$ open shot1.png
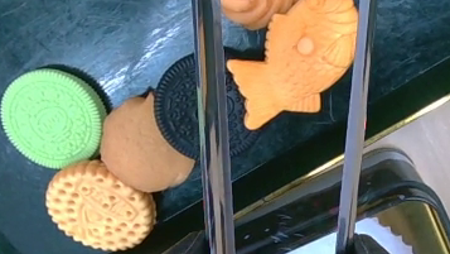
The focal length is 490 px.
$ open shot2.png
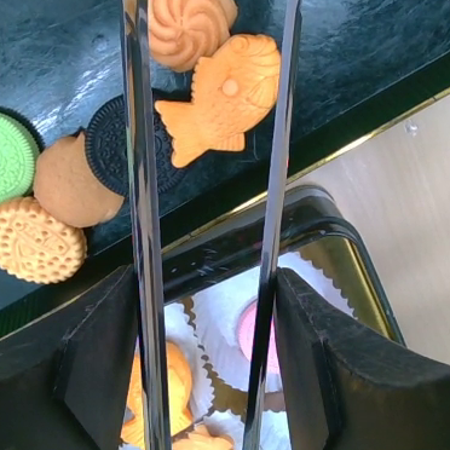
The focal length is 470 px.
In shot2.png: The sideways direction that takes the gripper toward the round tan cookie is left.
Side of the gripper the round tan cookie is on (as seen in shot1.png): left
